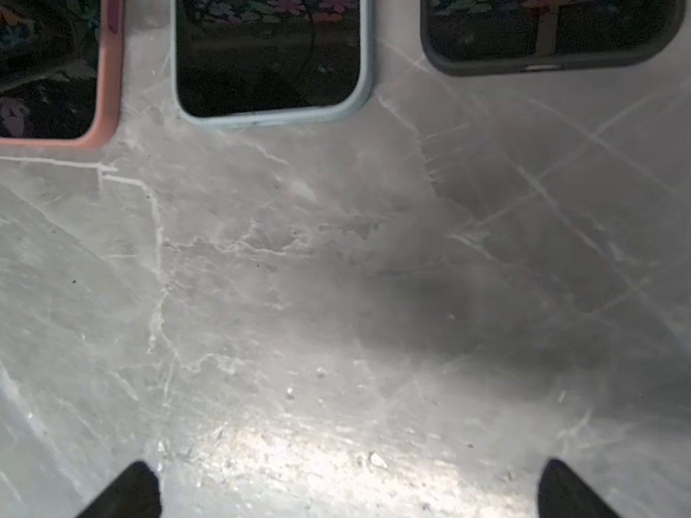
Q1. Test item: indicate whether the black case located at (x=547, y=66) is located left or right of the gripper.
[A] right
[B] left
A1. [A]

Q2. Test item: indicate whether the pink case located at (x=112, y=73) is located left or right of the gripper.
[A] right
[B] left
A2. [B]

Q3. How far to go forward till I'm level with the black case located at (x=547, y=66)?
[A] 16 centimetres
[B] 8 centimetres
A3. [B]

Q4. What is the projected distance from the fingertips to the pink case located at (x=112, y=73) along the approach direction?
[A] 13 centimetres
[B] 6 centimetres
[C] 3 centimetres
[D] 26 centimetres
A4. [A]

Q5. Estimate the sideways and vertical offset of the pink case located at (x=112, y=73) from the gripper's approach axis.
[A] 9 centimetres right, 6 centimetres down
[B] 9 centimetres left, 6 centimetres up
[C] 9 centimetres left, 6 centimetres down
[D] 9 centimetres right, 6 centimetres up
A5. [B]

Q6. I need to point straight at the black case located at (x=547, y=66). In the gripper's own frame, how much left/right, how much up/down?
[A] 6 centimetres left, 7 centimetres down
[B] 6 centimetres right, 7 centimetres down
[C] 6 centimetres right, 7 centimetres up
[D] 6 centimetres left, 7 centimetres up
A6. [C]

